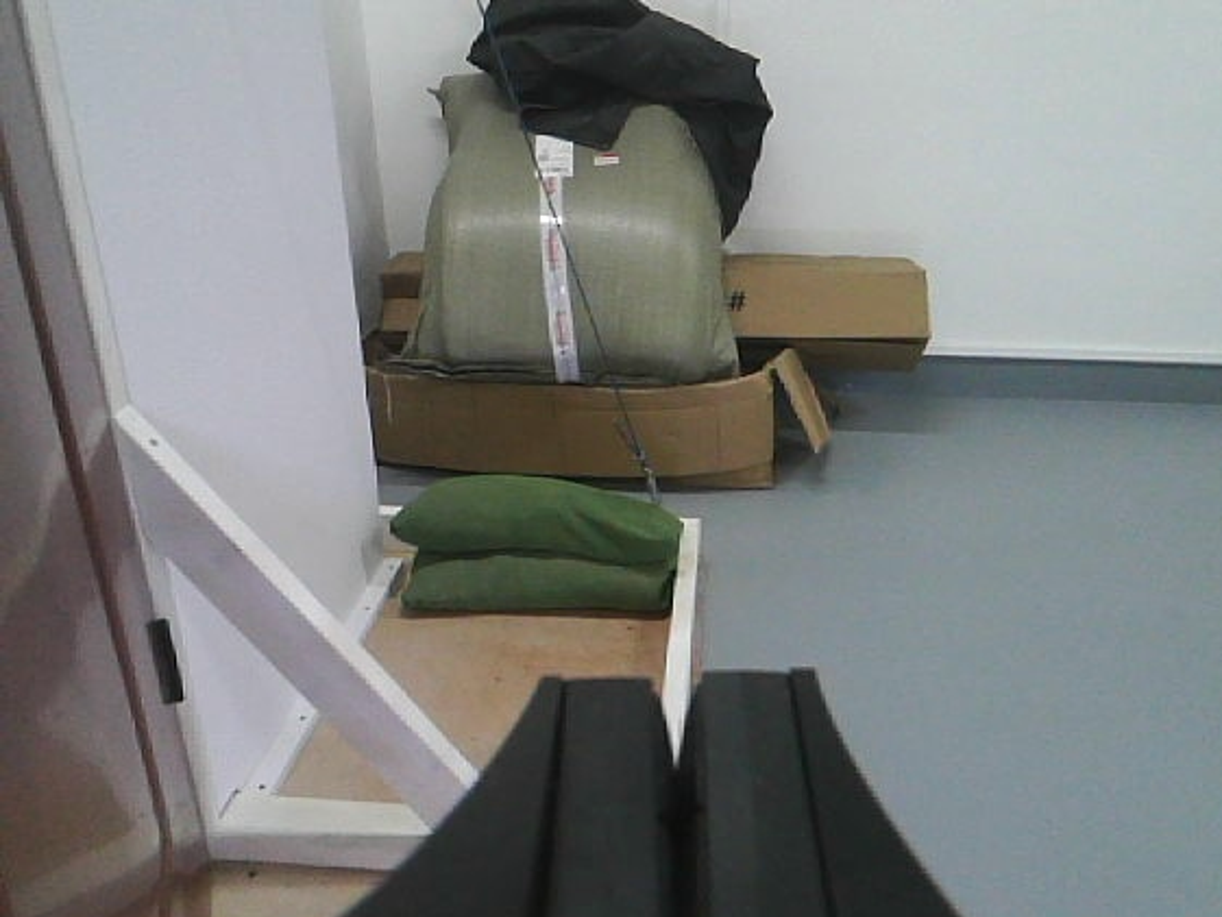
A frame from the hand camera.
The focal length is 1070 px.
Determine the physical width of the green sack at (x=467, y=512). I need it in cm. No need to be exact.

Best guess: 13 cm.

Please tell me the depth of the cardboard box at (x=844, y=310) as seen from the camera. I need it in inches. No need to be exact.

Depth: 92 in.

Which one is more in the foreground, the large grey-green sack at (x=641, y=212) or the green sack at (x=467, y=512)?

The green sack is in front.

